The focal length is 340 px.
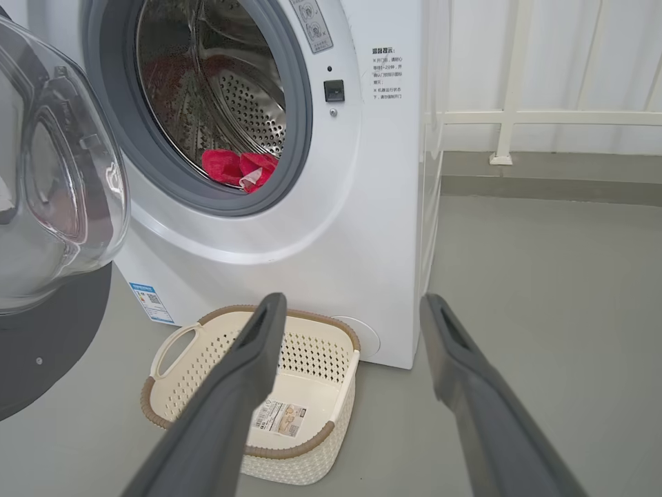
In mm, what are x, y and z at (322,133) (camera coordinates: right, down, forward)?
(-11, -141, 420)

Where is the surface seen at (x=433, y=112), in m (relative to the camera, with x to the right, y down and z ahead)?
(0.132, -0.176, 0.437)

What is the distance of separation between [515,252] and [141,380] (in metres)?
0.916

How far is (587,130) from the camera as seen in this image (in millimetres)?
1156

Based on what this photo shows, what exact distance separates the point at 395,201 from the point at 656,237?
89.2 centimetres

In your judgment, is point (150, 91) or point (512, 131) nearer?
point (150, 91)

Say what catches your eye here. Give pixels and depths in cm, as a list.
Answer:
- pale wall [618, 65]: 98.0 cm
- cream-white barred railing [591, 119]: 105.6 cm
- low grey kerb [591, 180]: 103.9 cm

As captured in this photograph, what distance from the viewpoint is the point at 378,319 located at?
54.8cm

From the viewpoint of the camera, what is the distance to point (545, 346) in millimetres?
625

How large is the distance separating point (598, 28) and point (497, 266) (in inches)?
31.12

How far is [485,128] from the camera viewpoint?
120.0 cm

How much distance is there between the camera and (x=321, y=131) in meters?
0.419

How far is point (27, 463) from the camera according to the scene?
0.566m

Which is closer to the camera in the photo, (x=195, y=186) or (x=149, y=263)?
(x=195, y=186)

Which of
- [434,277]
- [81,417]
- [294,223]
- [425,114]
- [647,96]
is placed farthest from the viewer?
[647,96]

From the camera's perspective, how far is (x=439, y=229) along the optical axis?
1.016 meters

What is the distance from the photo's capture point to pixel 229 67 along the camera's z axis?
2.548ft

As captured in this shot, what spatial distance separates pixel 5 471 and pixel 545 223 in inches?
52.55
